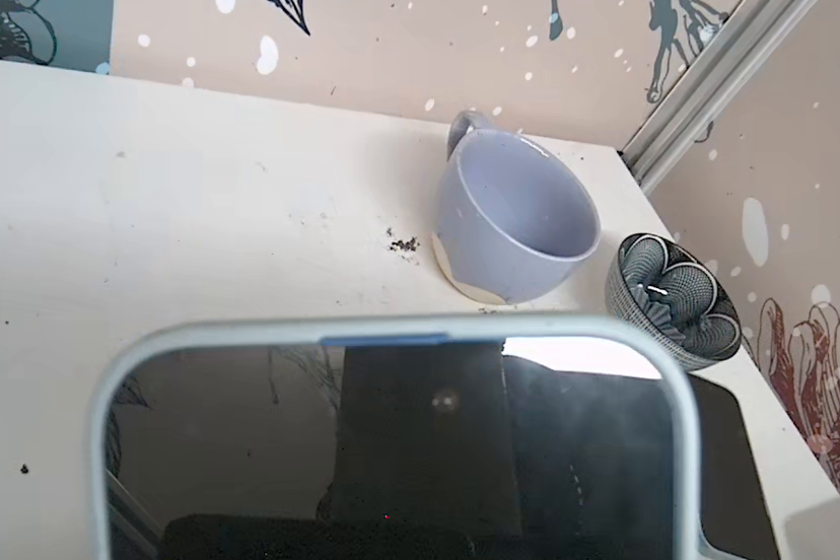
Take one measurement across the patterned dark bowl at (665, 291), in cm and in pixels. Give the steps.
Real size ≈ 11.2 cm
Edge pixels: (616, 258), (738, 348)
Size in pixels = √((738 − 616)² + (348 − 258)²) = 152 px
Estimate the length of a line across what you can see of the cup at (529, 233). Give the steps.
Real size ≈ 11.7 cm
Edge pixels: (439, 187), (584, 261)
Size in pixels = √((584 − 439)² + (261 − 187)²) = 163 px
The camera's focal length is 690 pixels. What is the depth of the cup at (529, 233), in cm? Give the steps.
Depth = focal length × real size ÷ size in pixels = 690 × 11.7 ÷ 163 = 49.5 cm
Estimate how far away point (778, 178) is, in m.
0.664
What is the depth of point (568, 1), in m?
0.594
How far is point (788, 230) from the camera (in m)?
0.660
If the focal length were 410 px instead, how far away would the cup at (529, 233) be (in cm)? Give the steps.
Depth = focal length × real size ÷ size in pixels = 410 × 11.7 ÷ 163 = 29.4 cm
